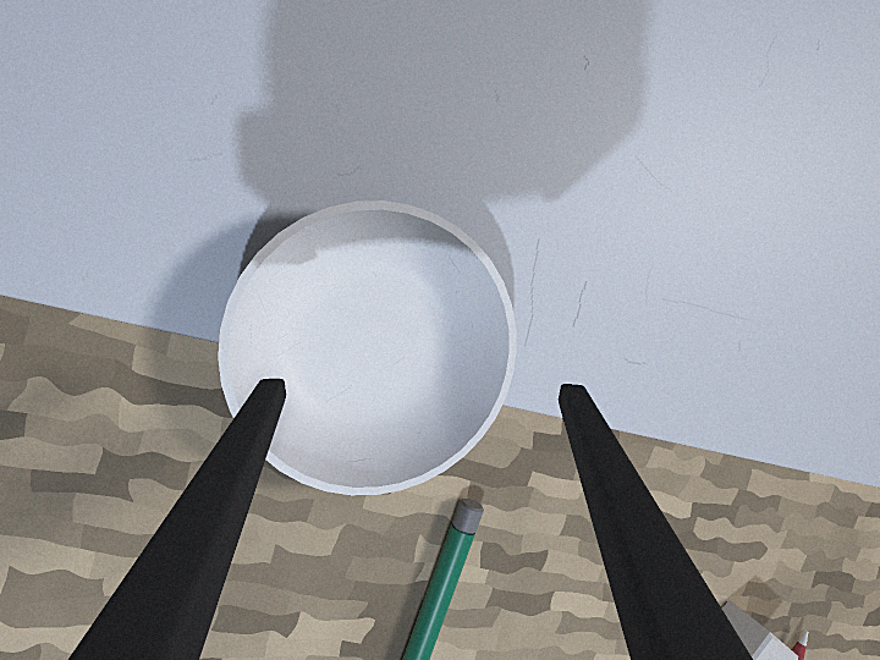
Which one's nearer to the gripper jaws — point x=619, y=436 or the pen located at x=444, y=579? The pen located at x=444, y=579
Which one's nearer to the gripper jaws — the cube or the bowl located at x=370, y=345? The bowl
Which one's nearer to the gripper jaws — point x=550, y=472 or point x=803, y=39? Point x=550, y=472
